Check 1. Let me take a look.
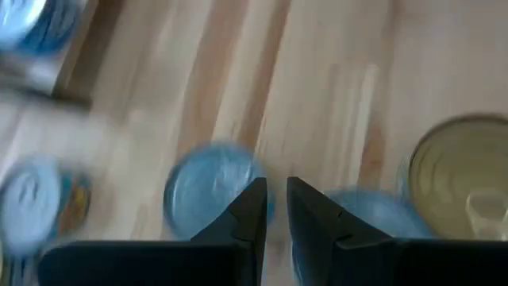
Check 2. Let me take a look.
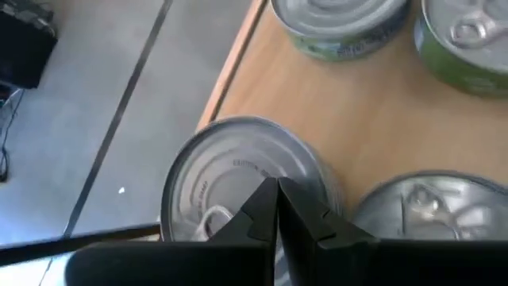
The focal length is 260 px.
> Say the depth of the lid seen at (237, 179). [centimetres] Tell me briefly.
About 11.8 centimeters from the camera.
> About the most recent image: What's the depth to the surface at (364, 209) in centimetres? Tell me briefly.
Around 12.0 centimeters.
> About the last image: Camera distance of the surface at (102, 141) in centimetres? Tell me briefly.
Roughly 167.2 centimeters.
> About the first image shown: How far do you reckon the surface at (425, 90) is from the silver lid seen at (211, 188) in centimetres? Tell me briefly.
18.6 centimeters or so.
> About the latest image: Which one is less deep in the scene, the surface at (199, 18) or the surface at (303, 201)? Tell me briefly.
The nearer one is the surface at (303, 201).
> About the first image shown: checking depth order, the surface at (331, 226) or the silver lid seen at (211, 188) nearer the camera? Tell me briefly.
The nearer one is the surface at (331, 226).
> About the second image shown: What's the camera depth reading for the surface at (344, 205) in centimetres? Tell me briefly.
It's roughly 15.2 centimeters from the lens.
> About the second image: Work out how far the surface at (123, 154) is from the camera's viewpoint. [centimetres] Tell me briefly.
Maybe 157.2 centimeters.
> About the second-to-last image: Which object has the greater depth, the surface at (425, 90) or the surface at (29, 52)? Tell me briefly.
The surface at (29, 52) is further away.
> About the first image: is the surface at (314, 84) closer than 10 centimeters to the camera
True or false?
False
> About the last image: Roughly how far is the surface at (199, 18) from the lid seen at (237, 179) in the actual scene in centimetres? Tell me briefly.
Around 161.9 centimeters.
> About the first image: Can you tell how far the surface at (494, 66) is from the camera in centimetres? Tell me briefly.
Estimated at 19.3 centimeters.
